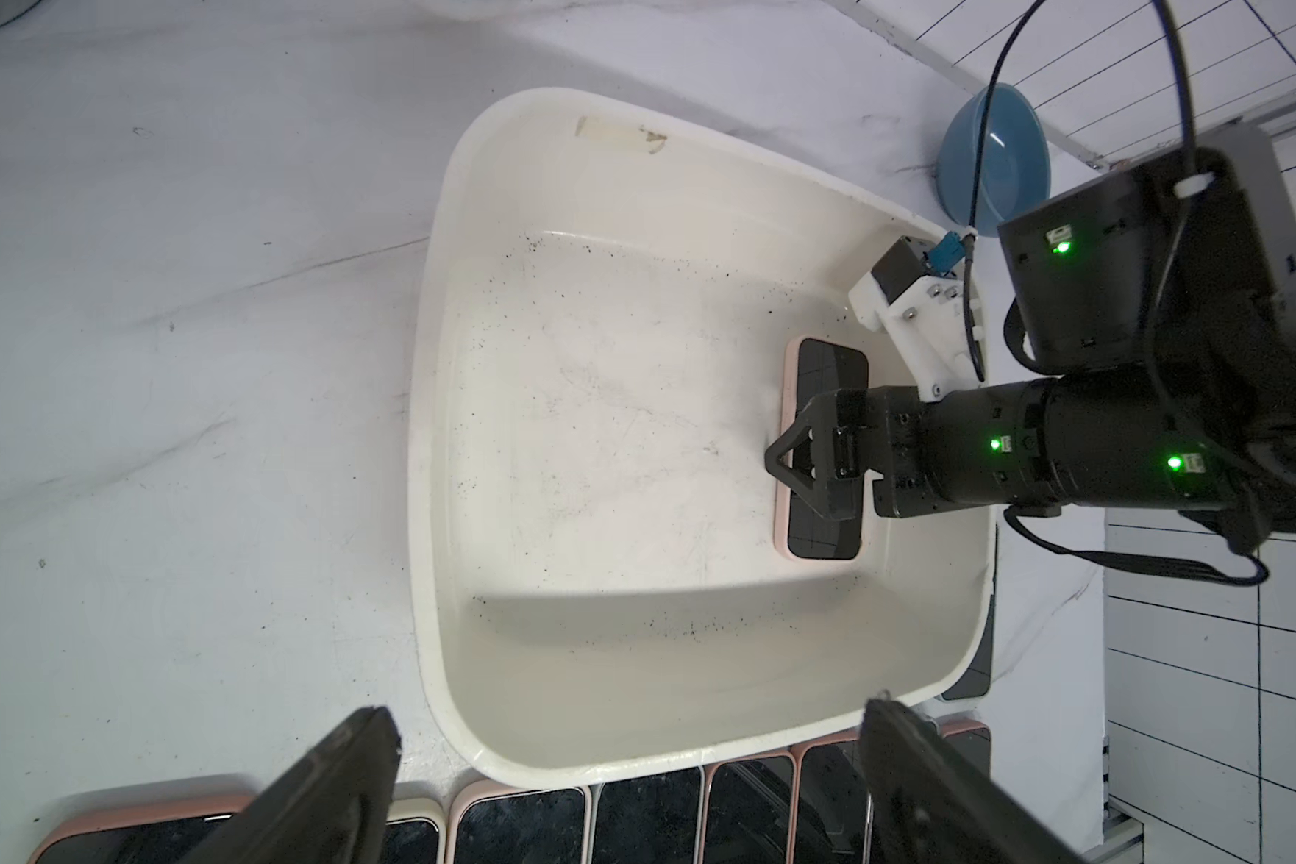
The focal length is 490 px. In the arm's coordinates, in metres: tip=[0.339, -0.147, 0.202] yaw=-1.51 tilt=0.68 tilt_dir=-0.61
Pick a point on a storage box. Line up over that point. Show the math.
Storage box: pixel (430, 459)
Going straight down, the gripper lands at: (452, 562)
Error right in the picture ~ -0.020 m
Error up in the picture ~ 0.048 m
Picture right, in the arm's axes = (cos(yaw), sin(yaw)) = (cos(-1.51), sin(-1.51)) = (0.061, -0.998)
Picture up, in the arm's axes = (-sin(yaw), cos(yaw)) = (0.998, 0.061)
Move = error right * picture right + error up * picture up = -0.020 * (0.061, -0.998) + 0.048 * (0.998, 0.061) = (0.047, 0.023) m
New position = tip + move = (0.339, -0.147) + (0.047, 0.023) = (0.386, -0.124) m
Distance to move = sqrt(0.047**2 + 0.023**2) = 0.052 m
Lined up before moving (within 0.02 m)? 0.052 >= 0.02, so no
